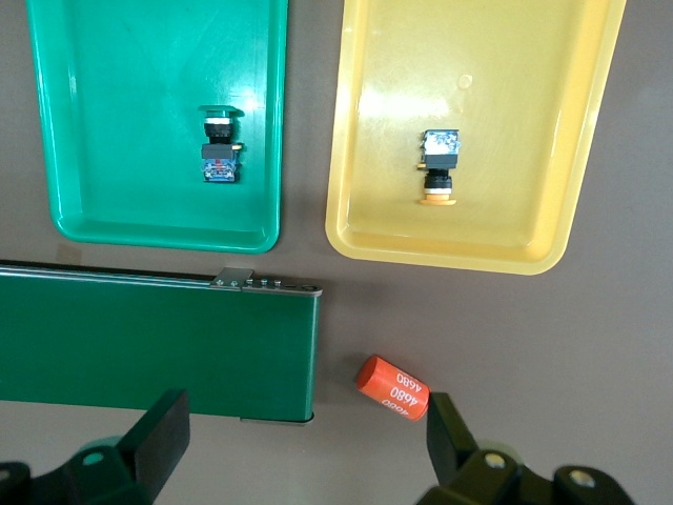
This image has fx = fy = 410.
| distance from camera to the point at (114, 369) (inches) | 17.4 |
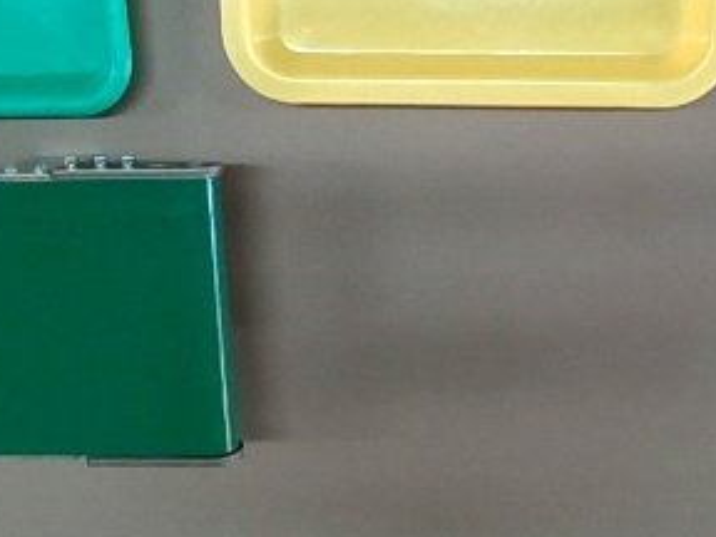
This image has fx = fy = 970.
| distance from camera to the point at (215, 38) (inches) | 20.9 |
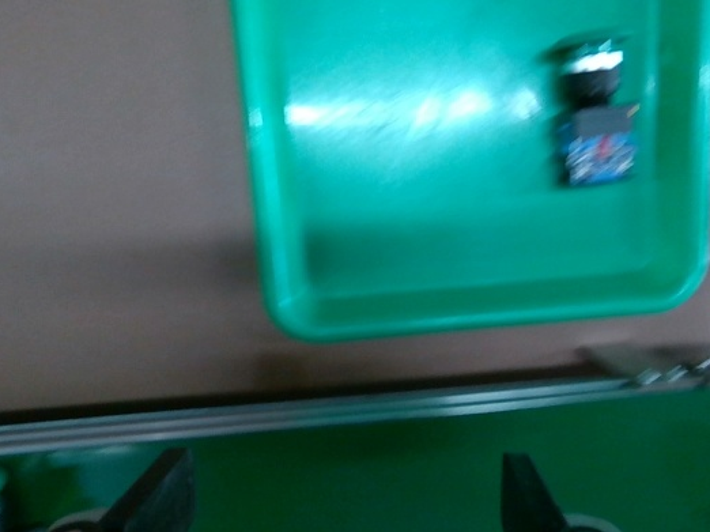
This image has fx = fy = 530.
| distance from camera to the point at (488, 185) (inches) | 12.0 |
